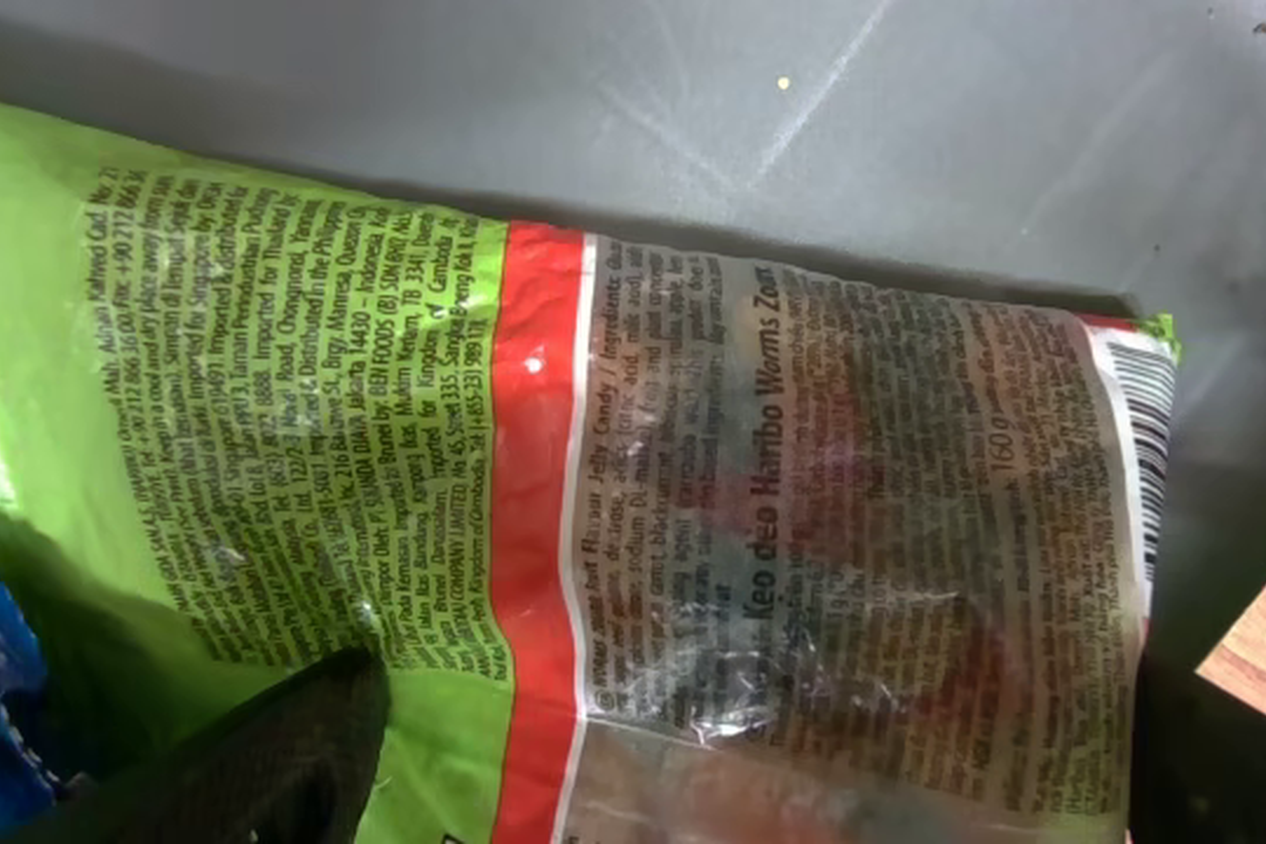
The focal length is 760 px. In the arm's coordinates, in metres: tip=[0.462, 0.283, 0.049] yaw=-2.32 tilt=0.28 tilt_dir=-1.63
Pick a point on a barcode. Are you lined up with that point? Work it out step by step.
Barcode: pixel (1145, 366)
Where the gripper would land: (732, 694)
Error right in the picture ≈ 0.053 m
Error up in the picture ≈ 0.040 m
Picture right, in the arm's axes = (cos(yaw), sin(yaw)) = (cos(-2.32), sin(-2.32)) = (-0.681, -0.732)
Picture up, in the arm's axes = (-sin(yaw), cos(yaw)) = (0.732, -0.681)
Move = error right × picture right + error up × picture up = 0.053 × (-0.681, -0.732) + 0.040 × (0.732, -0.681) = (-0.007, -0.066) m
Target = tip + move = (0.462, 0.283) + (-0.007, -0.066) = (0.455, 0.217) m
Length of the move = √((-0.007)² + (-0.066)²) = 0.066 m
Lined up (within 0.02 m)? 0.066 ≥ 0.02, so no
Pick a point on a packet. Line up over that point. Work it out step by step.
Packet: pixel (713, 505)
Where the gripper would land: (732, 694)
Error right in the picture ≈ -0.003 m
Error up in the picture ≈ 0.027 m
Picture right, in the arm's axes = (cos(yaw), sin(yaw)) = (cos(-2.32), sin(-2.32)) = (-0.681, -0.732)
Picture up, in the arm's axes = (-sin(yaw), cos(yaw)) = (0.732, -0.681)
Move = error right × picture right + error up × picture up = -0.003 × (-0.681, -0.732) + 0.027 × (0.732, -0.681) = (0.022, -0.016) m
Target = tip + move = (0.462, 0.283) + (0.022, -0.016) = (0.484, 0.267) m
Length of the move = √(0.022² + (-0.016)²) = 0.027 m
Lined up before the move (within 0.02 m)? 0.027 ≥ 0.02, so no
